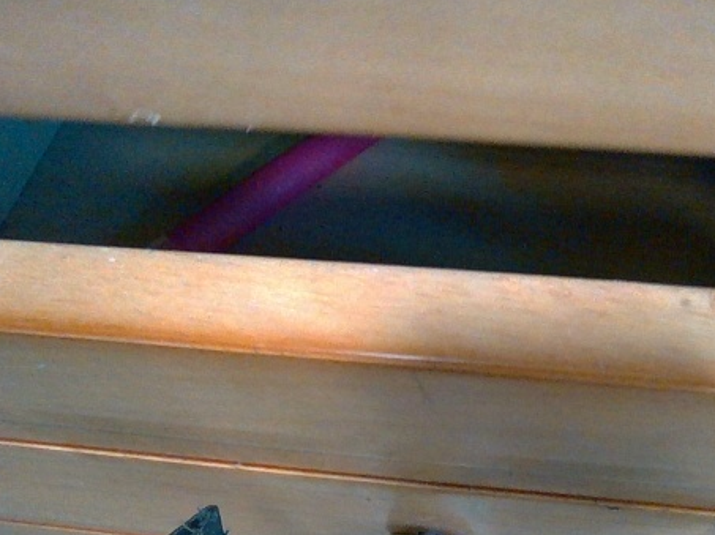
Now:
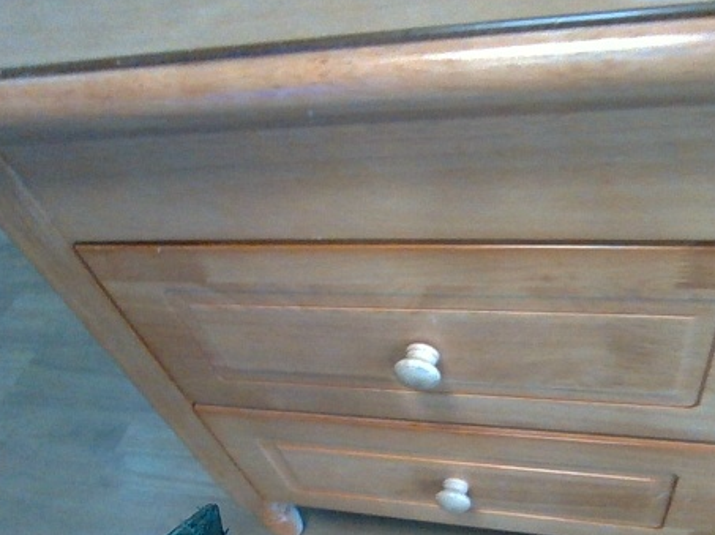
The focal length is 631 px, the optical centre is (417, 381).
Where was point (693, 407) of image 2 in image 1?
out of view
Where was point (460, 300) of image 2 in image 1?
hidden
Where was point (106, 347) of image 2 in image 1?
out of view
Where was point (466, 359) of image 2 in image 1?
hidden
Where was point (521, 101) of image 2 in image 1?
out of view
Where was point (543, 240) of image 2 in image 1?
out of view
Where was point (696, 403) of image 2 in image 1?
out of view
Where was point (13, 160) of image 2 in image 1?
out of view
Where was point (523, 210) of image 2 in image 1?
out of view
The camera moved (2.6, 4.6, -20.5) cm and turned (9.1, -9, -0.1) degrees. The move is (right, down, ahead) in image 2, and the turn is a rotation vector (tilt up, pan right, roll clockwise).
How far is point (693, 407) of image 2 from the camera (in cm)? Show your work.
Match in image 1: out of view, so can't triangulate
Depth by eye ≈ 33.7 cm
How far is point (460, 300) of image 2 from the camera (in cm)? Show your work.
Match in image 1: hidden, so can't triangulate
Depth by eye ≈ 30.7 cm
